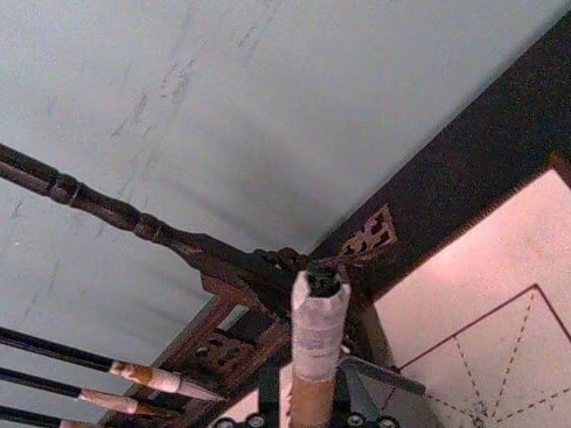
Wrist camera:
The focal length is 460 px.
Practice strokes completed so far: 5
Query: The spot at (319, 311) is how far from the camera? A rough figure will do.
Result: Approximately 12 cm
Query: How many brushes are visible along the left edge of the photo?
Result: Three brushes
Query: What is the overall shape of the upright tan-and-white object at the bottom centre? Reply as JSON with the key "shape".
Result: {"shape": "cylinder"}
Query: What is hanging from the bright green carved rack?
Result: The rack is dark brown, not green; brushes hang there.
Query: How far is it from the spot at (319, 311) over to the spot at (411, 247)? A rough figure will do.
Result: Approximately 20 cm
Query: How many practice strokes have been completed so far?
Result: 5 strokes
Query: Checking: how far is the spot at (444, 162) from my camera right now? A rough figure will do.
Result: Approximately 32 cm
